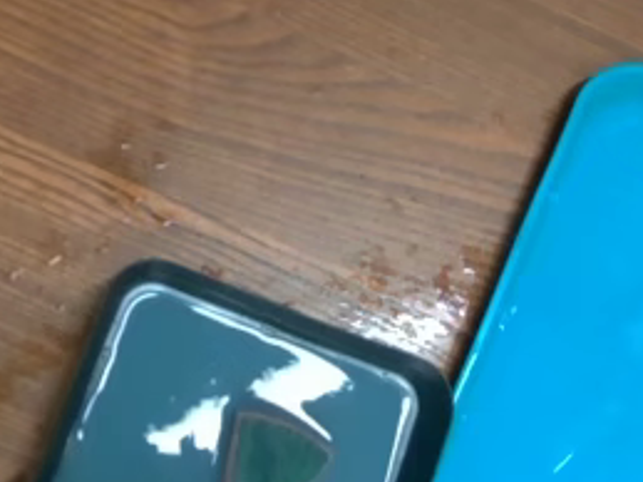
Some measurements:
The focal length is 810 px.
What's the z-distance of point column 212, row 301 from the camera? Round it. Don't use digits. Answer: Forty-three centimetres
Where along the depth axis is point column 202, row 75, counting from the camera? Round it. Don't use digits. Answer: Forty-six centimetres
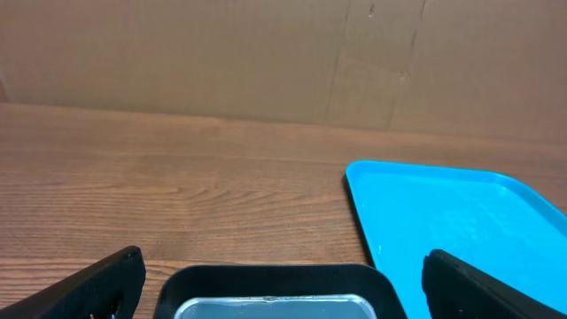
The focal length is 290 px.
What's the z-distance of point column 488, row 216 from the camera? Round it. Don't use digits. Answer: Forty centimetres
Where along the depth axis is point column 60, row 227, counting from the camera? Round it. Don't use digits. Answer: Thirty-one centimetres
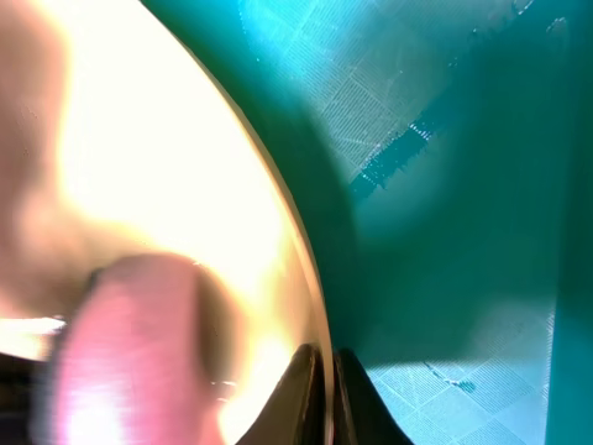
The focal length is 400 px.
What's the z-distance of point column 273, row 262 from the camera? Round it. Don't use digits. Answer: Nine centimetres
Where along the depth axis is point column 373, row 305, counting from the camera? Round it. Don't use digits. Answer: Nine centimetres
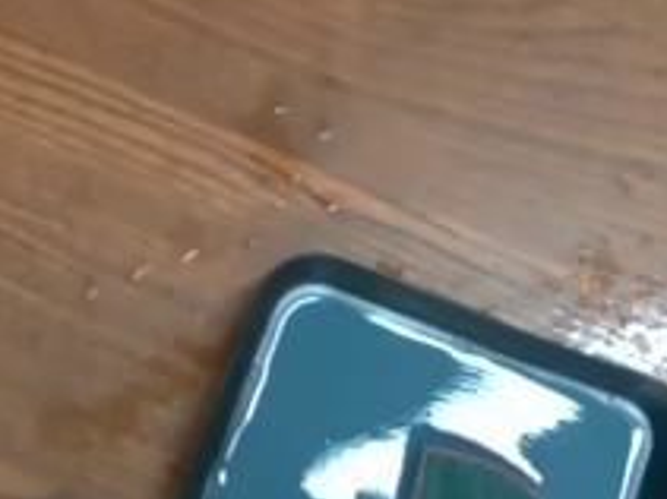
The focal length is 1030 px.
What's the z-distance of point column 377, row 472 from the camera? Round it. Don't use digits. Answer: Forty-two centimetres
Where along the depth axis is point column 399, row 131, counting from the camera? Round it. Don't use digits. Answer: Forty-five centimetres
